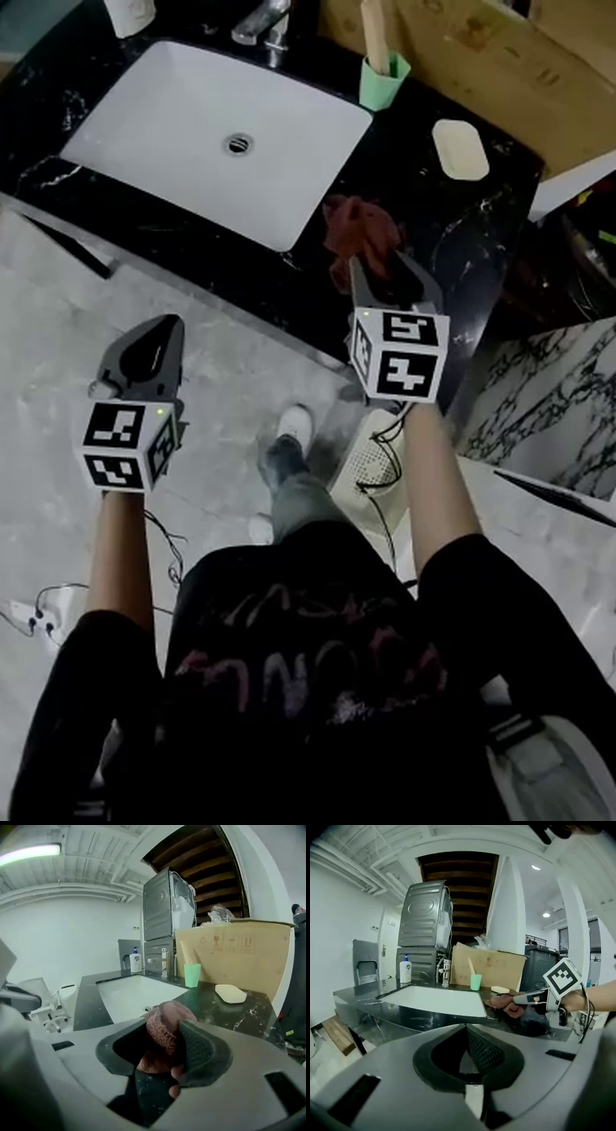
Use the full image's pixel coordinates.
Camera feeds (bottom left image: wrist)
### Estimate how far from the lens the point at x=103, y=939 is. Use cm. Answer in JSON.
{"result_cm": 200.2}

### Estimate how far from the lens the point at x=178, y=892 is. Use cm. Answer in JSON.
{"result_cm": 71.0}

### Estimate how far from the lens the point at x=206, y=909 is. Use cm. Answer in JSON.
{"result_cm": 137.4}

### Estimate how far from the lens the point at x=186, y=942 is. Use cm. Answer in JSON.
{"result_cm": 40.7}

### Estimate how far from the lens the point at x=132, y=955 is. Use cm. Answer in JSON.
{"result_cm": 67.7}

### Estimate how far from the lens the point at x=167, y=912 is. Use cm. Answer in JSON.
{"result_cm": 75.8}

